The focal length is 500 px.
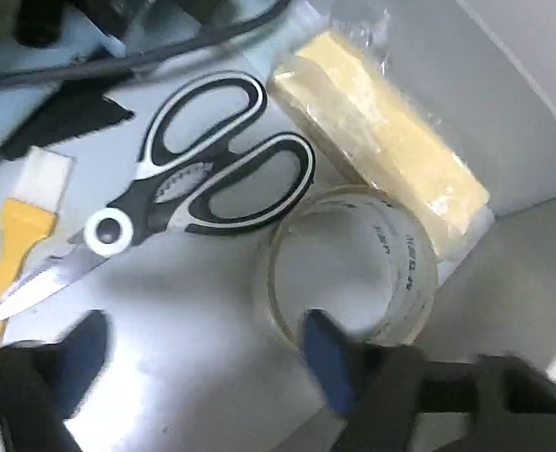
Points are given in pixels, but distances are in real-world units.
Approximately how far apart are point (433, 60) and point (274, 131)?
0.306 feet

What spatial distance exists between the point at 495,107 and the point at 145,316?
0.661ft

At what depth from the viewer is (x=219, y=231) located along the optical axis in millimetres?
246

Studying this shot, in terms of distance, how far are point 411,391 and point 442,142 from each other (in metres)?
0.21

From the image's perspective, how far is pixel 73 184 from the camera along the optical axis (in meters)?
0.24

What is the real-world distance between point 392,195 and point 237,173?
8.0 cm

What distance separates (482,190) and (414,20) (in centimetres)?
9.9

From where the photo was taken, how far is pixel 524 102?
21.2 cm

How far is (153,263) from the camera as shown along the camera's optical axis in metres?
0.24

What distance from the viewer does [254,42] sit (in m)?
0.27

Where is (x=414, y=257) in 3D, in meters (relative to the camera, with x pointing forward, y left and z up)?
(0.237, -0.066, -0.016)

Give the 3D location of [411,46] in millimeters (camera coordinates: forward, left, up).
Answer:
(241, -71, 91)

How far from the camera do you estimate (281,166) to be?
10.40 inches

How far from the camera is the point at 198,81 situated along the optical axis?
25.9 centimetres

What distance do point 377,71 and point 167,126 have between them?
116 millimetres

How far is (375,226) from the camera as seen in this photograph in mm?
257

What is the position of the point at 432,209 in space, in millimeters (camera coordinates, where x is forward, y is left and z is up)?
(253, -81, 8)

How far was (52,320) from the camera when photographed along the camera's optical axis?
22.8cm
